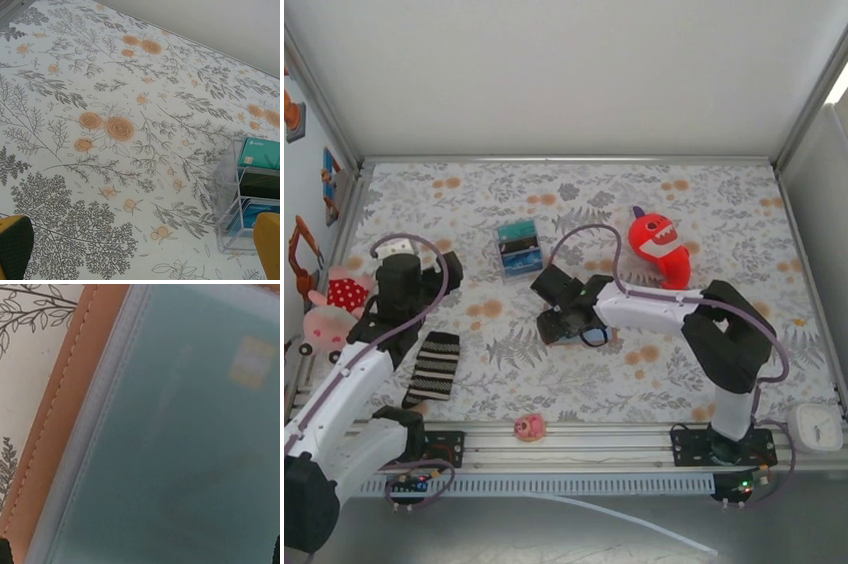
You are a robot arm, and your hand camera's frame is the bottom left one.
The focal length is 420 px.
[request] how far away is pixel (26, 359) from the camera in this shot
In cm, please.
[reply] Maybe 11.5 cm.
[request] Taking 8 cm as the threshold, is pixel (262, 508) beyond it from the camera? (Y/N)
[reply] Y
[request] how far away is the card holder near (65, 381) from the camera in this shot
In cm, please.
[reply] It's 11.1 cm away.
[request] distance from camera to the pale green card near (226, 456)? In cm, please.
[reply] The depth is 10.4 cm.
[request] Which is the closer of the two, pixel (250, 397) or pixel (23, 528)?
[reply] It looks like pixel (250, 397) is nearer.
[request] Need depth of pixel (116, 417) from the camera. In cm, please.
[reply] I'd estimate 10.4 cm.
